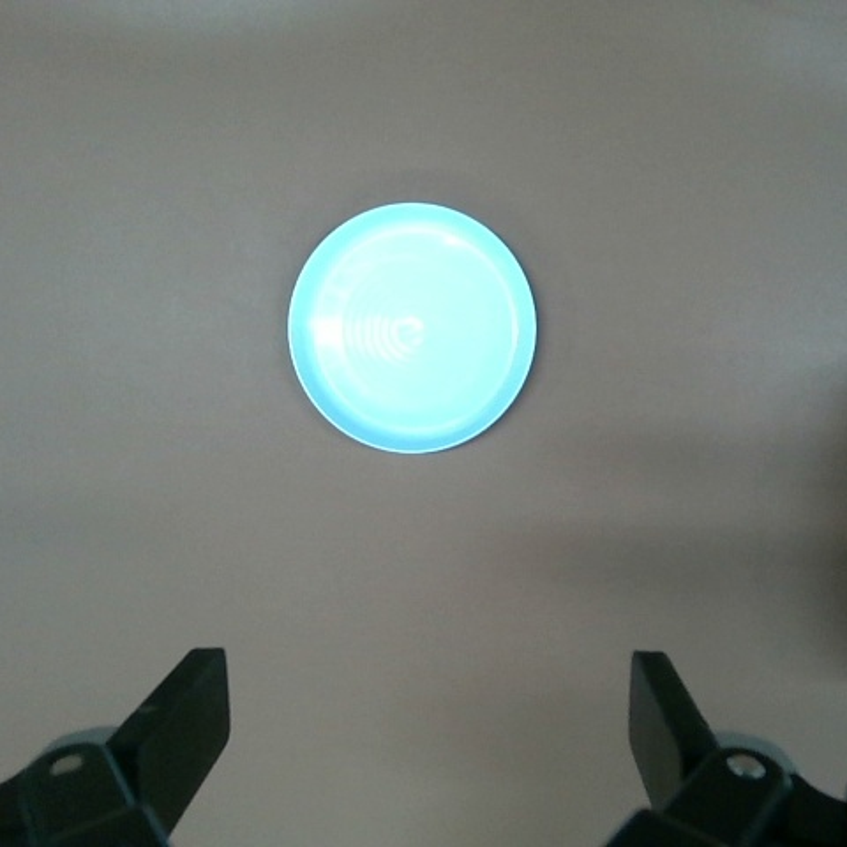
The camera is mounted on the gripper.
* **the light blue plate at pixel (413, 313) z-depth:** 52 centimetres.
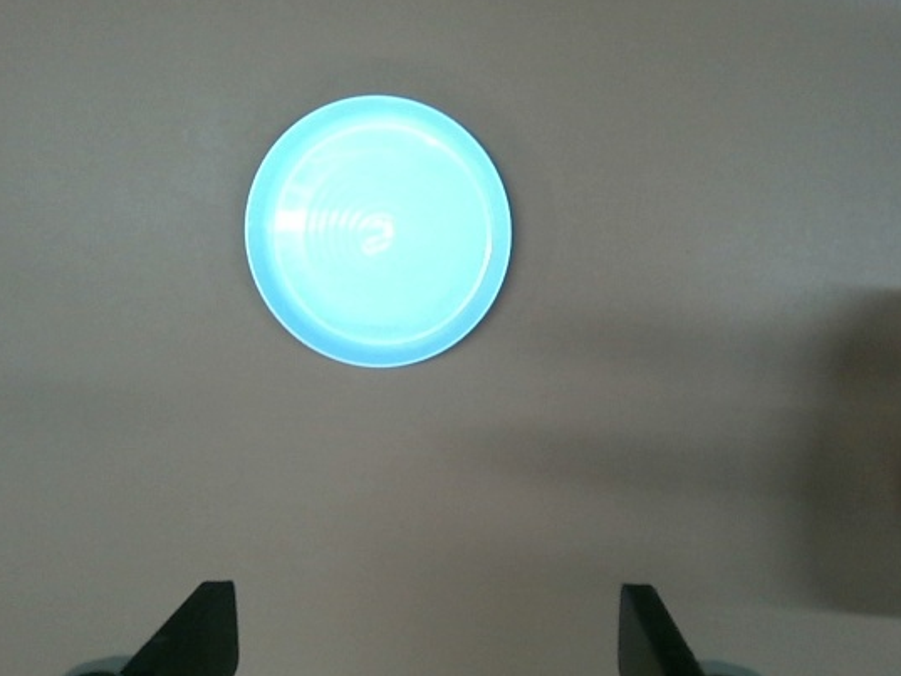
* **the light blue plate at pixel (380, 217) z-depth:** 46 centimetres.
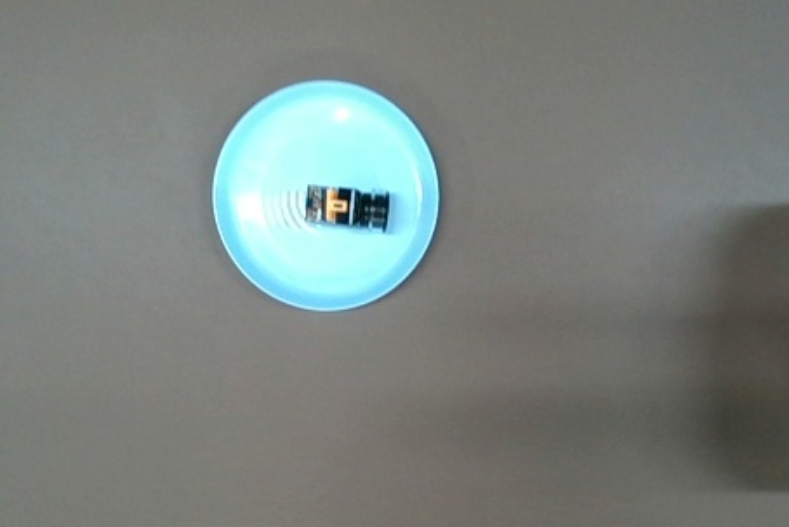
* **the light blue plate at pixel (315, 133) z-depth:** 56 centimetres.
